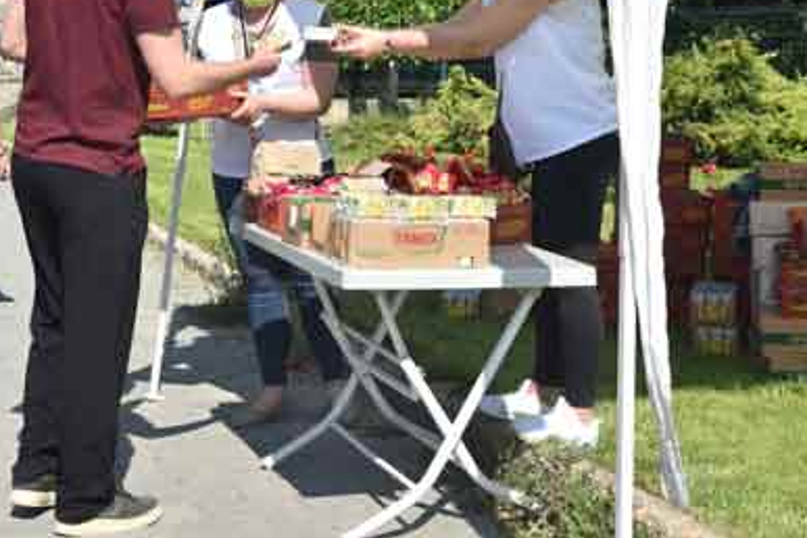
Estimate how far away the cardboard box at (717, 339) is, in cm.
699.2
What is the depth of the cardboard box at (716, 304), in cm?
697.7
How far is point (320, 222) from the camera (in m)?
5.02
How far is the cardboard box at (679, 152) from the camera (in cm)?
739.8
